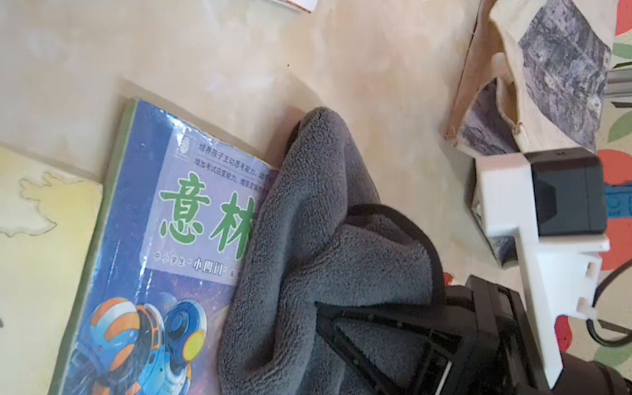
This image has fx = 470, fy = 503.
What distance is the point at (200, 86) from the camera at?
Looks like 0.223 metres.

Find the difference in distance from the camera, the point at (446, 183) versus the point at (364, 153).
The point at (446, 183) is farther by 0.127 metres.

Taking depth into account, what's the distance between the point at (446, 183) and the point at (297, 222)?
The distance is about 0.270 metres.

What distance is the point at (579, 381) from the camera at?
Close to 0.222 metres.

Which of the point at (297, 222) and the point at (607, 158) is at the greater distance from the camera?
I'd go with the point at (607, 158).

How far is the point at (94, 117) from where the picture was taken?
Depth: 0.180 metres.

What distance separates the point at (579, 381) from the point at (200, 86)?
About 0.209 metres, straight-line.

